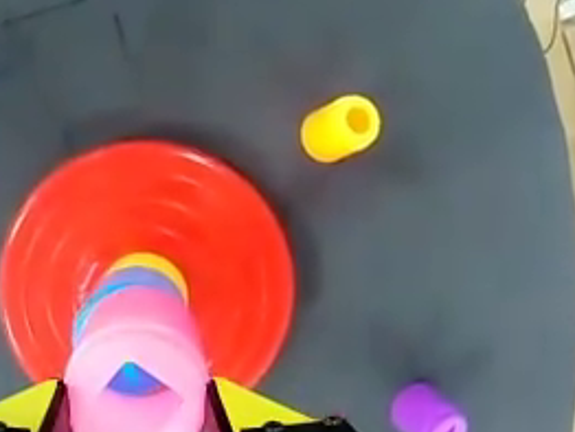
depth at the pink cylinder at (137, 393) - 104 millimeters
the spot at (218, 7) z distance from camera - 266 millimeters
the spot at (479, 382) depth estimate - 318 millimeters
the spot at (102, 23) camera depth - 249 millimeters
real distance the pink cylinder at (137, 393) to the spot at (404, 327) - 230 millimeters
